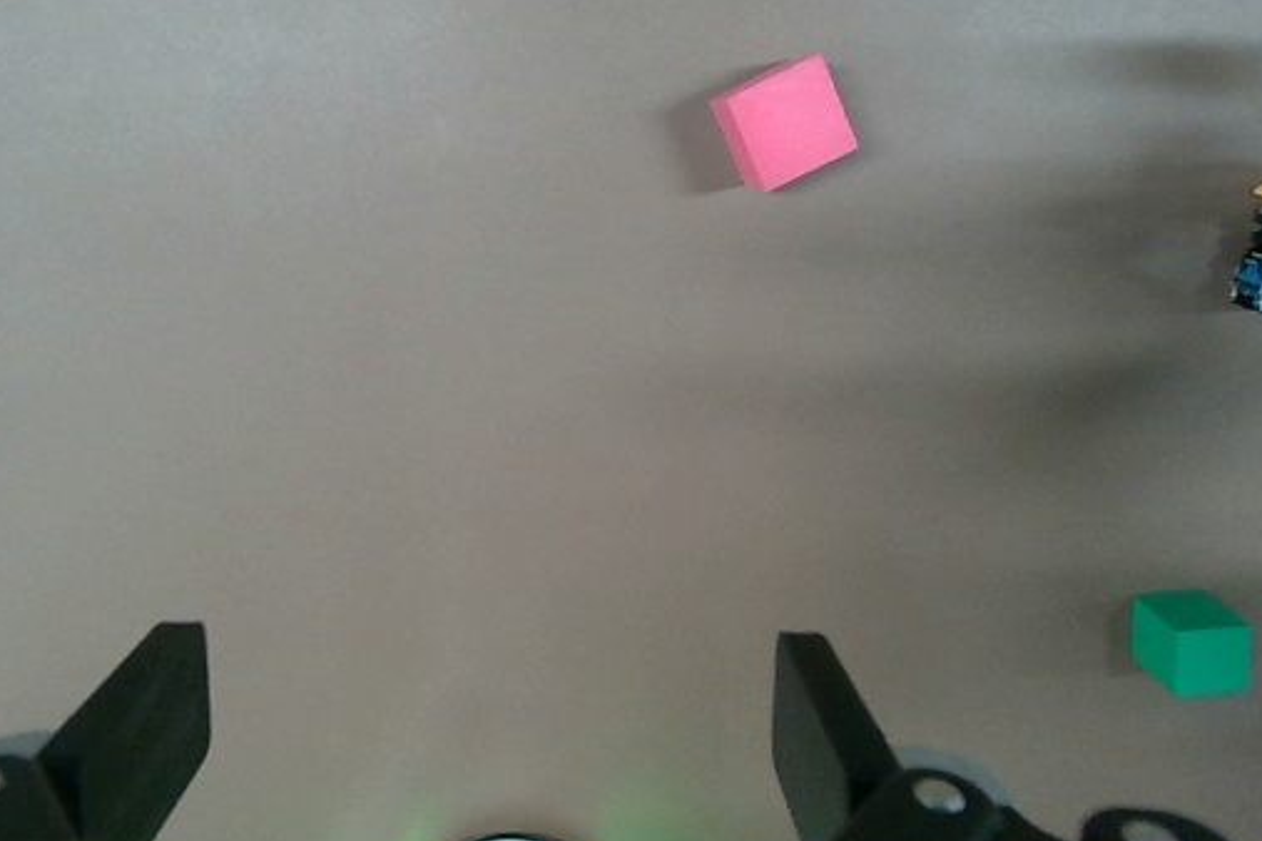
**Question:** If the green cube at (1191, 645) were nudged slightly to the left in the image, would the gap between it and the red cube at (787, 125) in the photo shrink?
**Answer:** yes

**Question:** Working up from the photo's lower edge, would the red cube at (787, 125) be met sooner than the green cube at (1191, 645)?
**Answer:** no

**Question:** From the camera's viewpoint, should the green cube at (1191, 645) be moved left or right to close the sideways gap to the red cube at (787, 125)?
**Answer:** left

